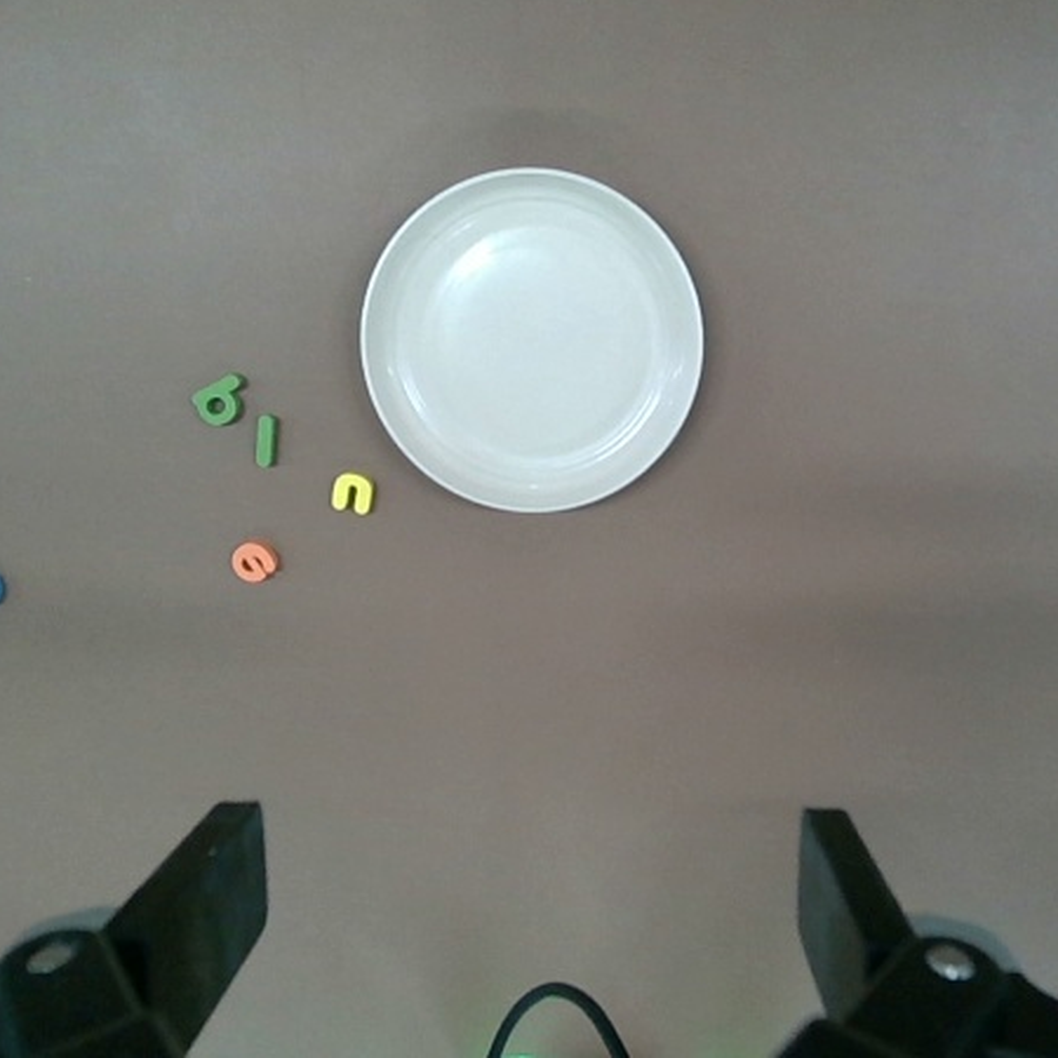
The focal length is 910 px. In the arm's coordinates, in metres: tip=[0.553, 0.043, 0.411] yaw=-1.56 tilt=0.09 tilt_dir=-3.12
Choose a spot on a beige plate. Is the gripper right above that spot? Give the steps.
Beige plate: at (534, 339)
Going straight down, the gripper lands at: (575, 457)
Error right in the image ~ -0.024 m
Error up in the image ~ 0.072 m
Image right, in the arm's axes = (cos(yaw), sin(yaw)) = (cos(-1.56), sin(-1.56)) = (0.011, -1.000)
Image up, in the arm's axes = (-sin(yaw), cos(yaw)) = (1.000, 0.011)
Move = error right * image right + error up * image up = -0.024 * (0.011, -1.000) + 0.072 * (1.000, 0.011) = (0.072, 0.025) m
Goal = tip + move = (0.553, 0.043) + (0.072, 0.025) = (0.625, 0.068) m
Distance to move = sqrt(0.072**2 + 0.025**2) = 0.076 m
Lined up (within 0.02 m)? 0.076 >= 0.02, so no
